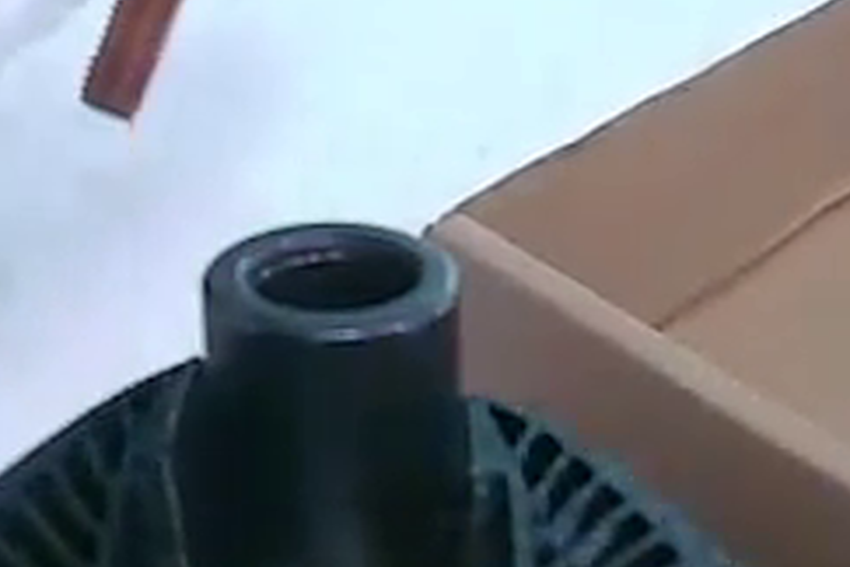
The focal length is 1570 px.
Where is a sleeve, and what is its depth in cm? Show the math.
Pixel: (327, 449)
Edge pixels: (173, 496), (474, 486)
Size in the image = sqrt((474 - 173)^2 + (496 - 486)^2) = 301 px
True size: about 2.2 cm
Distance = focal length * true size / size in the image = 1570 * 2.2 / 301 = 11.5 cm
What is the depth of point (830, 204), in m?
0.26
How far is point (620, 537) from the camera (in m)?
0.10
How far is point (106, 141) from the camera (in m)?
0.30
